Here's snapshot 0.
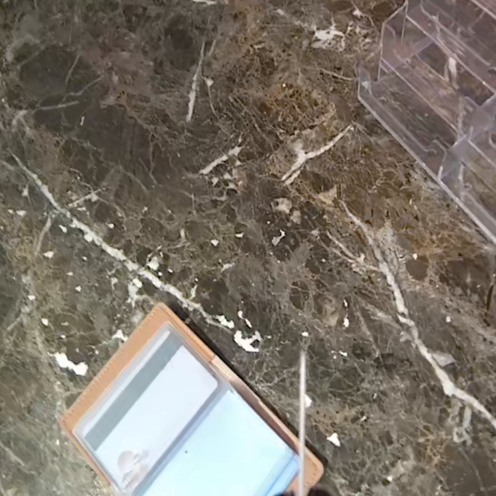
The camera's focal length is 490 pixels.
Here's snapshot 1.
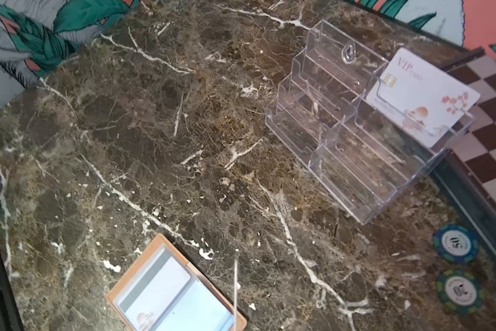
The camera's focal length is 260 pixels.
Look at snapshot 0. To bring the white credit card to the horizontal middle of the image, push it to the right.
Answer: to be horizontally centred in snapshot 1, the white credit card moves right.
